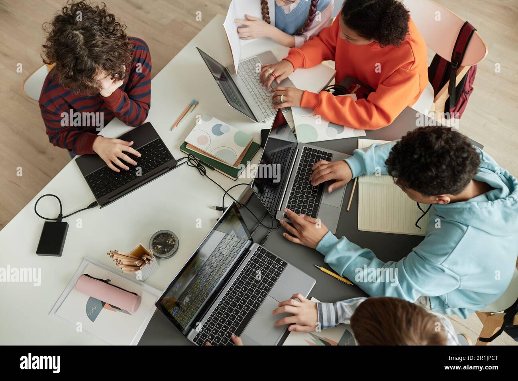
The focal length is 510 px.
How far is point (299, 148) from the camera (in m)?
1.531
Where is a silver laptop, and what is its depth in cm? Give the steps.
Pixel: (231, 287)
Edges: (167, 317), (290, 264)
Apparent span = sqrt((290 - 167)^2 + (317 - 264)^2) = 134 px
Actual span: about 34.8 cm
Distance = focal length * actual span / apparent span = 510 * 34.8 / 134 = 132.4 cm
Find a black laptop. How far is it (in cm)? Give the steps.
Pixel: (136, 174)
Edges: (90, 187), (165, 146)
Apparent span = sqrt((165 - 90)^2 + (187 - 146)^2) = 85 px
Actual span: about 25.4 cm
Distance = focal length * actual span / apparent span = 510 * 25.4 / 85 = 152.4 cm
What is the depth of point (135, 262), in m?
1.319
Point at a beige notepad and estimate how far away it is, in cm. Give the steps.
Pixel: (386, 204)
Edges: (358, 140), (413, 234)
Apparent span = sqrt((413 - 358)^2 + (234 - 140)^2) = 109 px
Actual span: about 30.9 cm
Distance = focal length * actual span / apparent span = 510 * 30.9 / 109 = 144.6 cm
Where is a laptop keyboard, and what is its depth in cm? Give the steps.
Pixel: (241, 299)
Edges: (204, 344), (275, 255)
Apparent span = sqrt((275 - 204)^2 + (344 - 255)^2) = 114 px
Actual span: about 30.2 cm
Distance = focal length * actual span / apparent span = 510 * 30.2 / 114 = 135.1 cm
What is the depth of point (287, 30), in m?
1.783
